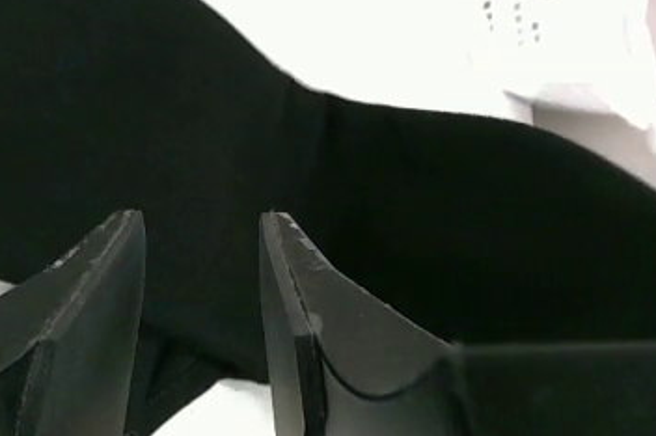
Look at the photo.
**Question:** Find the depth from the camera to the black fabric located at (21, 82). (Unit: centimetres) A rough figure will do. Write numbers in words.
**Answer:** twenty-six centimetres

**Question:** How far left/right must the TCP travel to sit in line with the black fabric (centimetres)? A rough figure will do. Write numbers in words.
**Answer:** left seven centimetres

